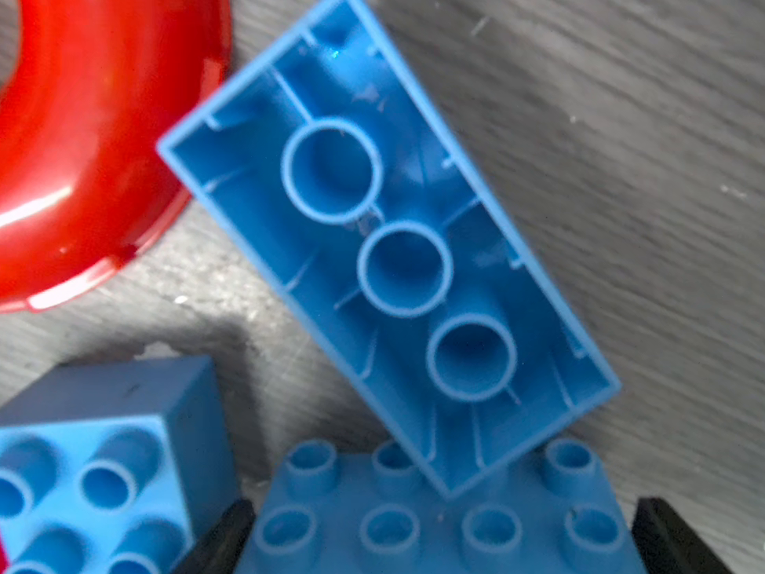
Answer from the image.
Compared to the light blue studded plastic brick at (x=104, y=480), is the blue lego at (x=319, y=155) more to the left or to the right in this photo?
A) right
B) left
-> A
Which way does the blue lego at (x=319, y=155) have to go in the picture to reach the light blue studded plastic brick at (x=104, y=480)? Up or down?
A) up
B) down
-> B
